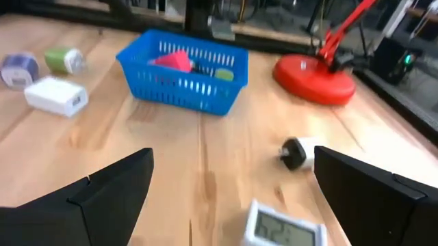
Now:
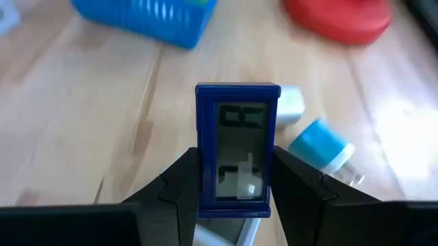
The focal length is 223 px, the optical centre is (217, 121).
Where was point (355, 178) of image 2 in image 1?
hidden
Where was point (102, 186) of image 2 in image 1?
[191, 225]
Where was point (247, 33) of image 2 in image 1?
[259, 102]
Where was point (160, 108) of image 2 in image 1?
[216, 161]
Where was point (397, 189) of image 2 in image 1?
hidden
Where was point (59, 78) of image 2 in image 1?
[129, 144]
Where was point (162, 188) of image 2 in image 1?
on the gripper
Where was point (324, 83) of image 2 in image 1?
[326, 133]
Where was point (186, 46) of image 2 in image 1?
[220, 113]
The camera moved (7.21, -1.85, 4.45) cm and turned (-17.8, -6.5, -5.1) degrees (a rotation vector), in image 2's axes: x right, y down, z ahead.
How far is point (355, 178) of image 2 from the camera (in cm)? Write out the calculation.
In image 1: hidden, so can't triangulate
Depth by eye: about 17.9 cm
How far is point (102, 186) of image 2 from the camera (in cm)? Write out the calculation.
In image 1: (191, 225)
Lens distortion: small
Corrected for the turn = (191, 225) rotated by (17.8, 6.5, 5.1) degrees = (212, 147)
Parallax in x = 212 - 102 = 110 px
Pixels from centre = 212 - 217 = -5 px
Depth = (focal length * move right - pixels from centre * move ahead) / parallax = (223 * 7.21 - (-5) * 4.45) / 110 = (1607.83 - (-22.25)) / 110 = 1630.08 / 110 = 14.8 cm
